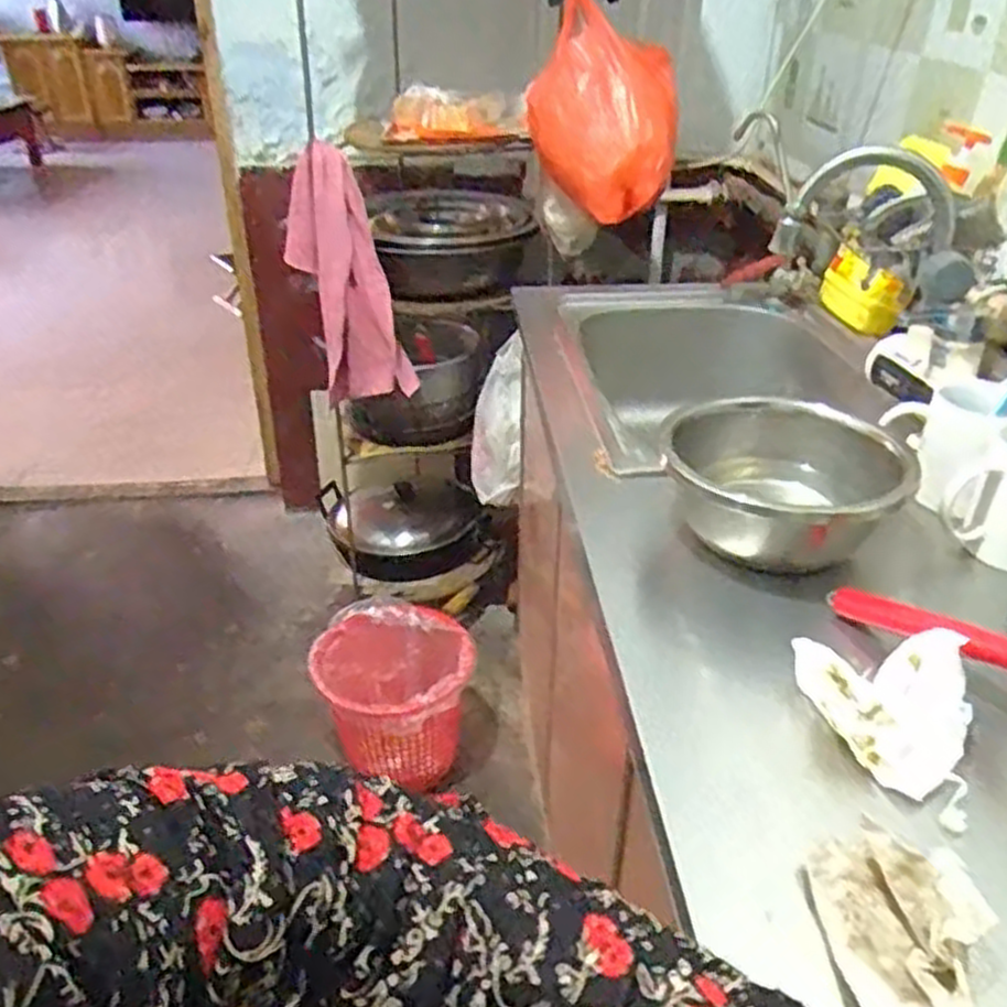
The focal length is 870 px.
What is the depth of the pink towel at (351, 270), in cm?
140.4
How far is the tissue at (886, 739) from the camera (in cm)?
50.5
